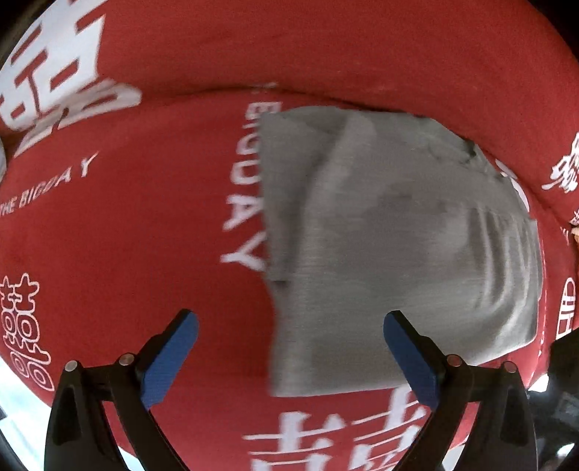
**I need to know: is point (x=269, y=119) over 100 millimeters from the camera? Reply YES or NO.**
YES

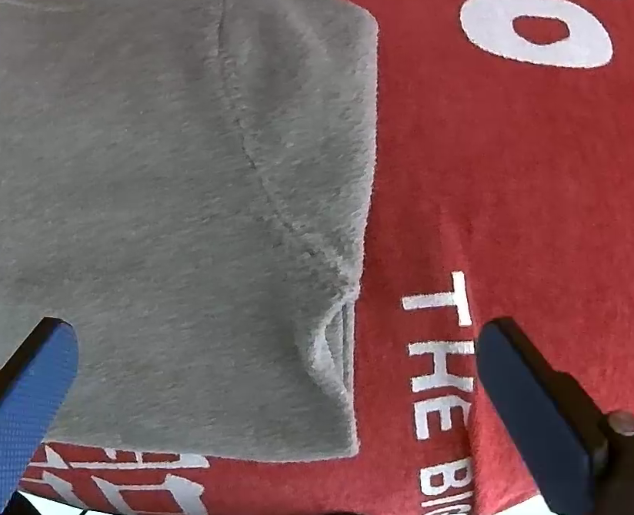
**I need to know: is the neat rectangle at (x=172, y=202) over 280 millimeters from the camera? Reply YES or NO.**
NO

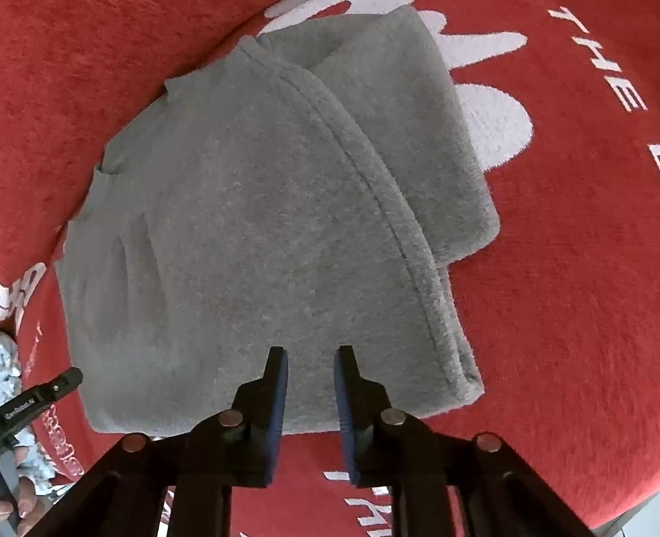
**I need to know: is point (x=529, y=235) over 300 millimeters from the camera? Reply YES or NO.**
NO

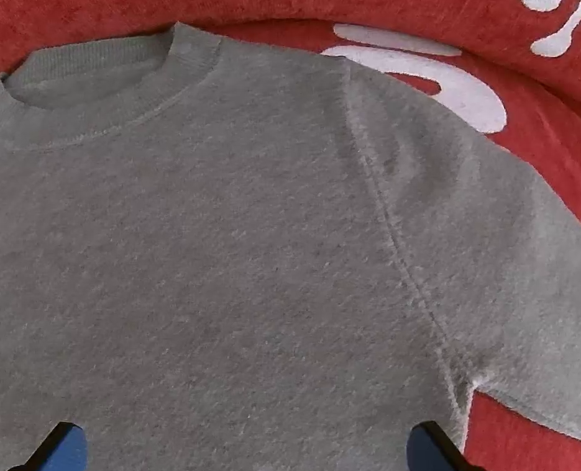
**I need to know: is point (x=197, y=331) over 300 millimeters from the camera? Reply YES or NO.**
NO

